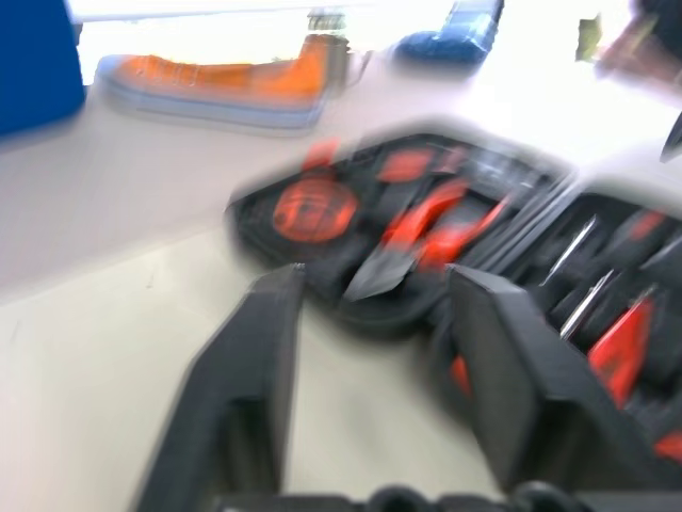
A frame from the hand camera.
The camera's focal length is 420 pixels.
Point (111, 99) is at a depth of 42.4 cm.
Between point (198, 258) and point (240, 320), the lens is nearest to point (240, 320).
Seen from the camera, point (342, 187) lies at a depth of 26.4 cm.
